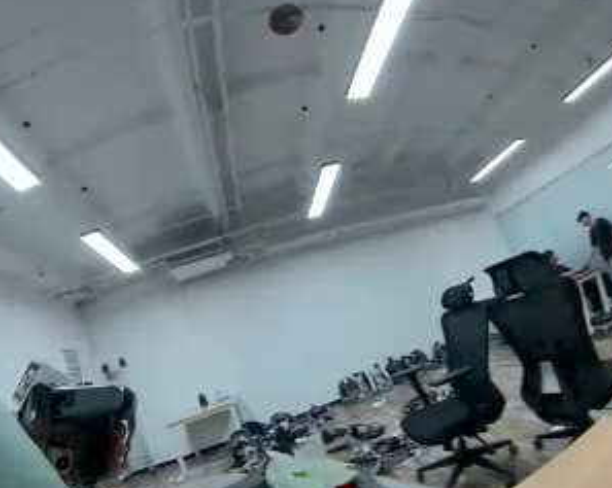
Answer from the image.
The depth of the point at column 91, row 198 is 10.4 feet.
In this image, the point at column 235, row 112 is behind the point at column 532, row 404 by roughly 6.8 feet.
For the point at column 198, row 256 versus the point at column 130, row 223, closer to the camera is the point at column 130, row 223.
